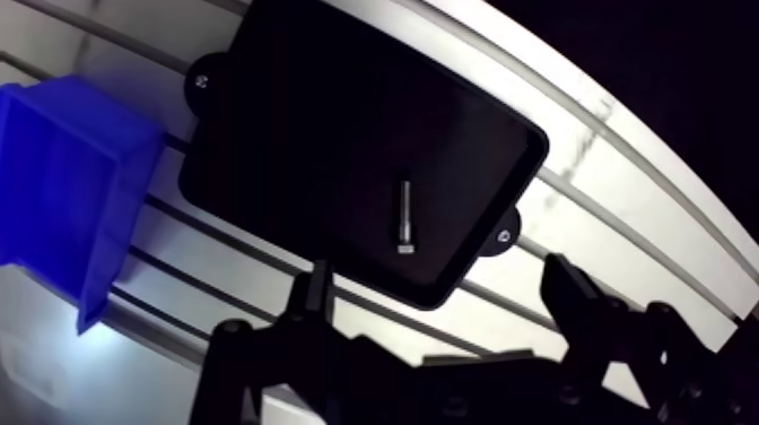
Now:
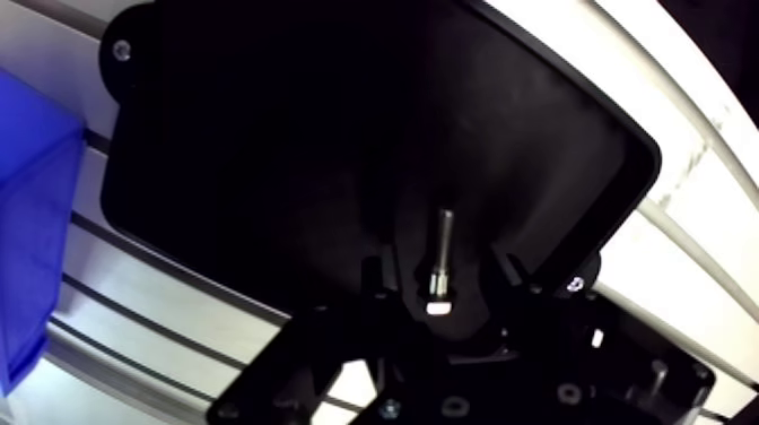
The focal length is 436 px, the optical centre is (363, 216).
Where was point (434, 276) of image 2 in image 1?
[401, 227]
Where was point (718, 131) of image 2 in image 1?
[605, 123]
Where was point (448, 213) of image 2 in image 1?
[407, 182]
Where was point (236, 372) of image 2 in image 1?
[261, 322]
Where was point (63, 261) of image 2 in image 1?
[133, 233]
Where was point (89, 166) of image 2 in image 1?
[167, 162]
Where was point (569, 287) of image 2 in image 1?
[499, 238]
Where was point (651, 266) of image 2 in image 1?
[566, 226]
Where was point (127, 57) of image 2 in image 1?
[204, 85]
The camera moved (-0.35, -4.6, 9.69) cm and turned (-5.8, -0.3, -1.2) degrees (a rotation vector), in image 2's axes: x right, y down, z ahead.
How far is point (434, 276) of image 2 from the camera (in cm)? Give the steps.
In image 1: (401, 227)
Lens distortion: small
With the camera's turn undone = (401, 227) rotated by (5.8, 0.3, 1.2) degrees = (404, 184)
Parallax in y = 184 - 276 = -92 px
Pixels from centre = 184 - 216 = -32 px
Depth = (focal length * move down - pixels from centre * move ahead) / parallax = (436 * (-4.6) - (-32) * 9.69) / (-92) = (-2005.6 - (-310.08)) / (-92) = -1695.52 / (-92) = 18.4 cm
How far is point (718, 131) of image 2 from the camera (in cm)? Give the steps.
In image 1: (605, 123)
Lens distortion: too large to triangulate
Depth by eye ~ 15.5 cm
